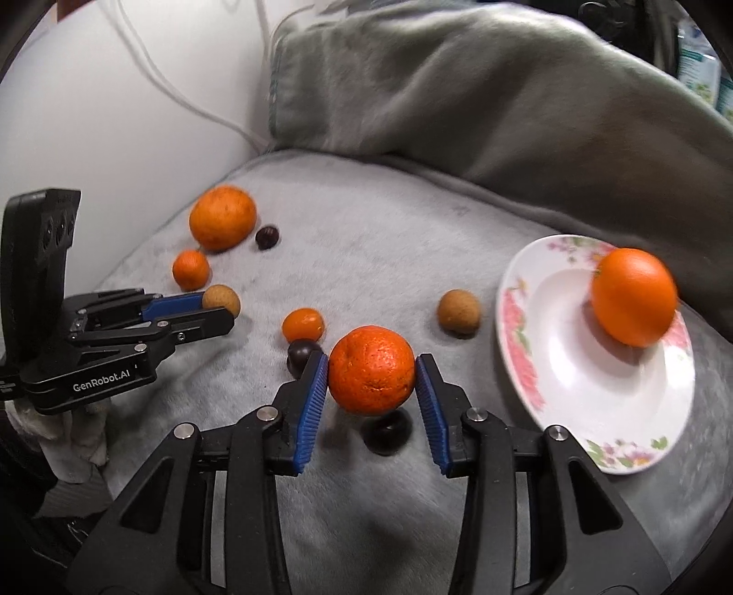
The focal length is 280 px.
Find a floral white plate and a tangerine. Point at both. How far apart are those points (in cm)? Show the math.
Floral white plate: pixel (548, 282), depth ≈ 17.5 cm
Tangerine: pixel (372, 362), depth ≈ 11.2 cm
Difference in the image plane ≈ 13.4 cm
Depth difference = 17.5 - 11.2 = 6.3 cm
Straight-line distance = √(difference in the image plane² + depth difference²) = √(13.4² + 6.3²) = 14.8 cm
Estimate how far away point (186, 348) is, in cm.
18.5
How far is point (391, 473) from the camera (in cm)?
12.4
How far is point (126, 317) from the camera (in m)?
0.142
